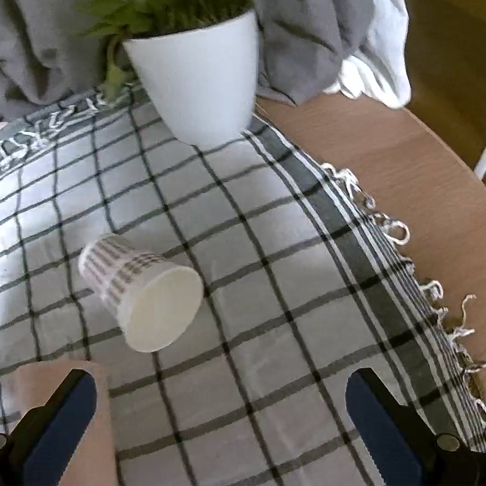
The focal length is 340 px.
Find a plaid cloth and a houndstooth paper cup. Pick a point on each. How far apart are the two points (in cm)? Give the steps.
Plaid cloth: pixel (250, 481), depth ≈ 21.5 cm
Houndstooth paper cup: pixel (153, 295), depth ≈ 23.2 cm
Gap in the image plane ≈ 15.5 cm
Depth gap = 23.2 - 21.5 = 1.7 cm
Total distance = √(gap in the image plane² + depth gap²) = √(15.5² + 1.7²) = 15.6 cm
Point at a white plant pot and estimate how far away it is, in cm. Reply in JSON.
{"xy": [199, 78], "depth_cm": 28.5}
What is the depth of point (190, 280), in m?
0.257
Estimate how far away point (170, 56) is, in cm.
25.6
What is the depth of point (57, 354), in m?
0.285
